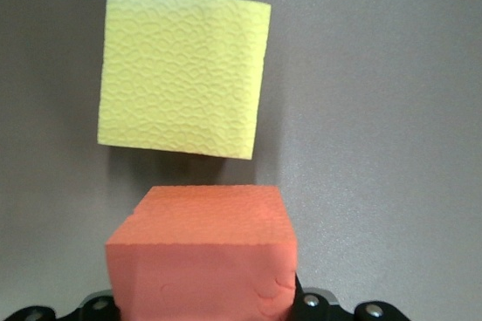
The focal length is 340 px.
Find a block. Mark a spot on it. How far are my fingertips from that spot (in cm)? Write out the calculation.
Where the fingertips would meet: pixel (215, 268), depth ≈ 16.4 cm
Block: pixel (203, 257), depth ≈ 10.7 cm
Forward = object depth - fingertip depth = 10.7 - 16.4 = -5.7 cm
Right of the fingertips ≈ 0.0 cm
Down from the fingertips ≈ -2.4 cm
Straight-line distance = sqrt(forward^2 + right^2 + down^2) = sqrt((-5.7)^2 + 0.0^2 + (-2.4)^2) = 6.2 cm
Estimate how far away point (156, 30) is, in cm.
12.1
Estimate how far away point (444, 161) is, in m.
0.196
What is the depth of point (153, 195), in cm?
15.6
